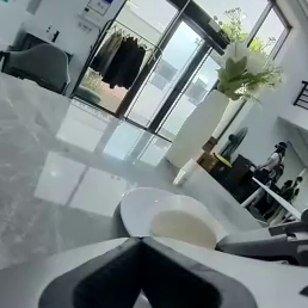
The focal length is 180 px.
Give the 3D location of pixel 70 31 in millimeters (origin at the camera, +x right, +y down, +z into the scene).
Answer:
(-1213, -1842, 2228)

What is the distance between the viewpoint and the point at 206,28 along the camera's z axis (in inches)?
120.78

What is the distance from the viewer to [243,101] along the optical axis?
4186mm

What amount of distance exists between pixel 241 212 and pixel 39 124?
0.542 meters

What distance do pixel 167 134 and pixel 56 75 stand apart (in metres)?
3.079

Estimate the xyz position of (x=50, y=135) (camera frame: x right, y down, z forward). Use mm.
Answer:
(-156, -28, 248)

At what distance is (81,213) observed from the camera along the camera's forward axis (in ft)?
0.543

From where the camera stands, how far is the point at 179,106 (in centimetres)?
381.8

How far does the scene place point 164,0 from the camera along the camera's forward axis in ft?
8.694

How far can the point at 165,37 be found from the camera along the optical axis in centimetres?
297.1

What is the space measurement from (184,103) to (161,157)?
3553 mm

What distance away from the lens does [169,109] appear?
12.281 feet

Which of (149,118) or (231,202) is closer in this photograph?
(231,202)

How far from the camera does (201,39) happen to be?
3239mm

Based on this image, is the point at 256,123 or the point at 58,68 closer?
the point at 58,68

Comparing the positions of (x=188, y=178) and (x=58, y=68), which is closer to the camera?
(x=188, y=178)

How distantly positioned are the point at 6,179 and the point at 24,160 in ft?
0.131

